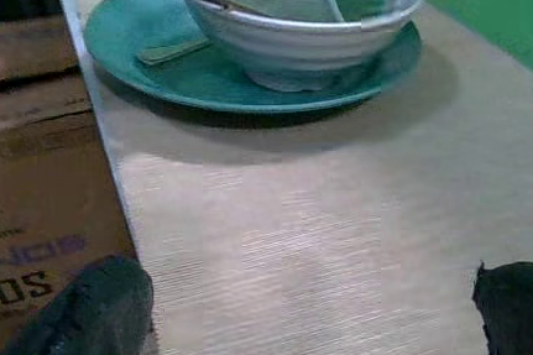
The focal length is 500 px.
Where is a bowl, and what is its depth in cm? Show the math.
Position in the image: (286, 55)
Opposite edges: (222, 49), (409, 20)
Apparent size = √((409 − 222)² + (49 − 20)²) = 189 px
Real size ≈ 11.2 cm
Distance = focal length × real size / apparent size = 500 × 11.2 / 189 = 29.6 cm
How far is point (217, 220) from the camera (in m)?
0.26
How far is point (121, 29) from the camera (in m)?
0.36
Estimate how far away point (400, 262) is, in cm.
24.7
